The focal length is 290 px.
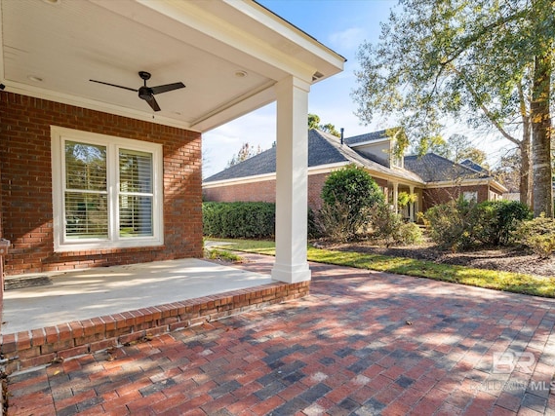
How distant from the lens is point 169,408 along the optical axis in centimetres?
181

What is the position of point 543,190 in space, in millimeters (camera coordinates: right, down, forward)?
(7197, -474, 7759)

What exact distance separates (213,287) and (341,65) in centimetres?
348

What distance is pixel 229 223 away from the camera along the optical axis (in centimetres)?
1372

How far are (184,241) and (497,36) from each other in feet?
25.7

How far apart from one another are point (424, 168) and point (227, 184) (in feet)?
45.3

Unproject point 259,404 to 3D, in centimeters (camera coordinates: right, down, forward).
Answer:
(-11, 128, 187)

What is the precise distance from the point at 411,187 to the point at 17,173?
59.3 feet

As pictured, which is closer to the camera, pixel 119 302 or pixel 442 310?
pixel 119 302

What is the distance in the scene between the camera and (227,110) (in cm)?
520

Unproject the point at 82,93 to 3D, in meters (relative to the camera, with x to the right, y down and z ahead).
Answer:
(-3.14, -1.85, 4.64)

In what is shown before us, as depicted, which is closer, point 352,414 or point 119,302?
point 352,414

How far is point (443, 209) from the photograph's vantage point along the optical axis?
831 cm

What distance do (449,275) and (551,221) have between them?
362 cm

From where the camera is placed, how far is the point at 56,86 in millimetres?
4390

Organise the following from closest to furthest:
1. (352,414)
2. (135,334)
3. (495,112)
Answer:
(352,414) < (135,334) < (495,112)

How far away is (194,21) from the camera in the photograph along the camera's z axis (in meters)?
2.83

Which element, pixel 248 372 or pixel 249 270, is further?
pixel 249 270

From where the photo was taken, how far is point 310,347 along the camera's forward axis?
8.71ft

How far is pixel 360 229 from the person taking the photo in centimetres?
1020

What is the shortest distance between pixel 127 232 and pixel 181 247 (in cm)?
110

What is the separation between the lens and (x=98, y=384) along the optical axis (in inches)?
81.1

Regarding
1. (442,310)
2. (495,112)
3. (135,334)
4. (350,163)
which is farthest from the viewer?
(350,163)
